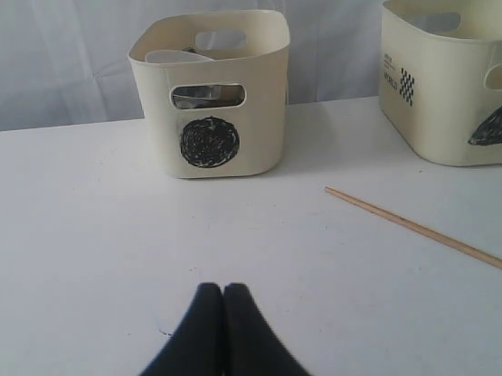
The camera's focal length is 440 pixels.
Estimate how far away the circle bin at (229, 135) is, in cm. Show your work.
Actual size ≈ 15.6 cm
Opposite edges: (141, 98), (286, 90)
Apparent size = sqrt((286 - 141)^2 + (98 - 90)^2) = 145 px
Distance = focal length * actual size / apparent size = 440 * 15.6 / 145 = 47.3 cm
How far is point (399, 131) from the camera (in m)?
0.578
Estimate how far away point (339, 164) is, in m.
0.534
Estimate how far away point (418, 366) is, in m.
0.292
